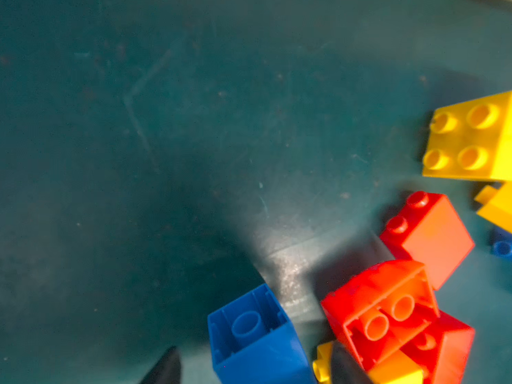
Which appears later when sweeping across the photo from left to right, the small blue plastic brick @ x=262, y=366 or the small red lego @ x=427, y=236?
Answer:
the small red lego
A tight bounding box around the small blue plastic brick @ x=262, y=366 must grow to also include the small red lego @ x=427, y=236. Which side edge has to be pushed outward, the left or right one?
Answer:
right
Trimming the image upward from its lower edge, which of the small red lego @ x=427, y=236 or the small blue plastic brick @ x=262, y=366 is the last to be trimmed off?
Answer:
the small red lego
